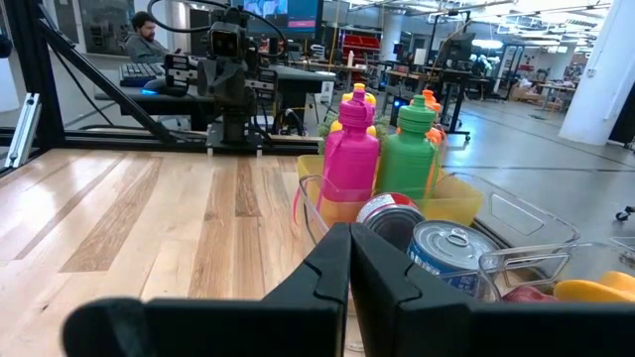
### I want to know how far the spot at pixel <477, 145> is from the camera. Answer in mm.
approx. 4503 mm

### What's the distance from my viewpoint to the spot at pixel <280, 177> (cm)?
approx. 63.7 cm

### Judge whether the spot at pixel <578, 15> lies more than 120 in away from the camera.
yes

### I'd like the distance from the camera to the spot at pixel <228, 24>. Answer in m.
approx. 0.535 m

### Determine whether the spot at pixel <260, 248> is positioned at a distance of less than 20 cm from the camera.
no

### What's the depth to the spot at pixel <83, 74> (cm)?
approx. 66.1 cm

